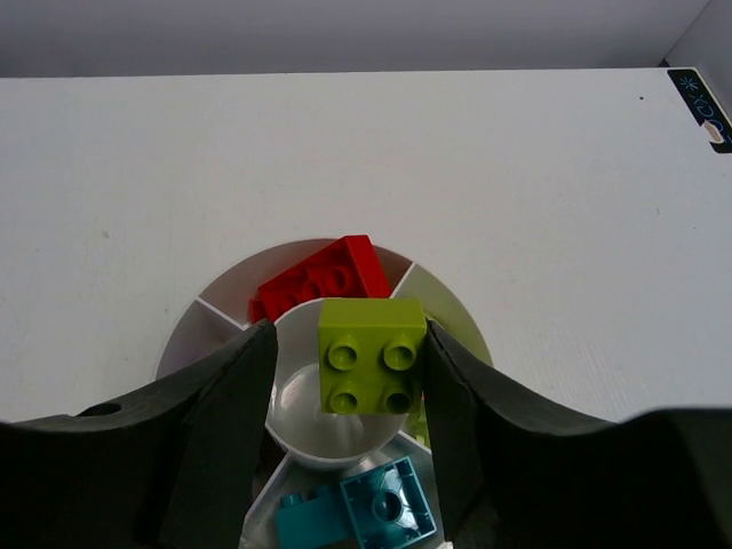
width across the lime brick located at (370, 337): 1.2 inches
